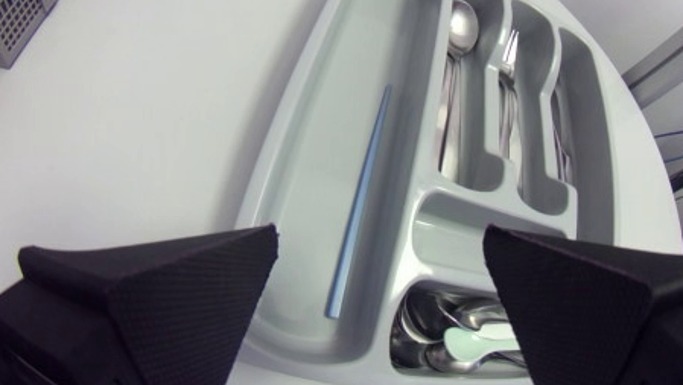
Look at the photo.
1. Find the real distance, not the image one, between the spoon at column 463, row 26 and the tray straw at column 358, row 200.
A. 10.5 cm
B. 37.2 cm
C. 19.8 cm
C
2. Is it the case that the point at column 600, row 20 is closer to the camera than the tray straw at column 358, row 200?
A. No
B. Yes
A
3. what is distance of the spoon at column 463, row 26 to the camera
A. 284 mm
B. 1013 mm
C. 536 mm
A
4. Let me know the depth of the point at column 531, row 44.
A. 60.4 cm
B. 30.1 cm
B
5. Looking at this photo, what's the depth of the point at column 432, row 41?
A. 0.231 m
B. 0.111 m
A
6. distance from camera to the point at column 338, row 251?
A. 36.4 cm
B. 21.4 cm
B
